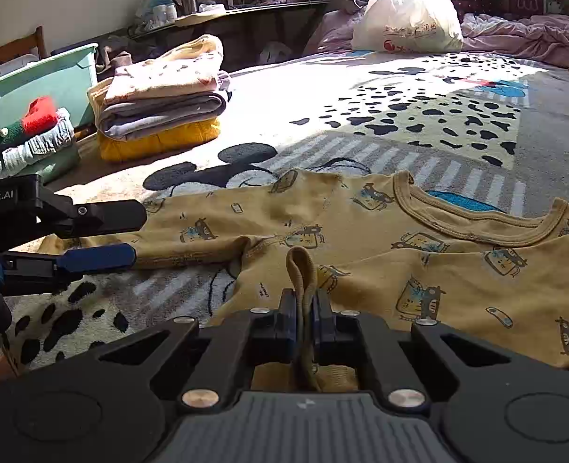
Is the spot at (x=400, y=279) more in the foreground than the spot at (x=77, y=293)? Yes or no? -> yes
If you stretched a string from the spot at (x=455, y=13) straight to the spot at (x=15, y=331), how long would it be? -> 135 centimeters
What's the camera depth reading for the spot at (x=455, y=13)? -> 92 centimeters
How far is the spot at (x=506, y=382) to the spot at (x=400, y=279)? -> 15 centimeters
camera to the spot at (x=345, y=86) distance pls -> 65 centimeters
camera to the spot at (x=243, y=29) distance pls -> 206 centimeters
is the camera less than 9 centimeters away from the spot at (x=15, y=331)
Yes or no? -> no
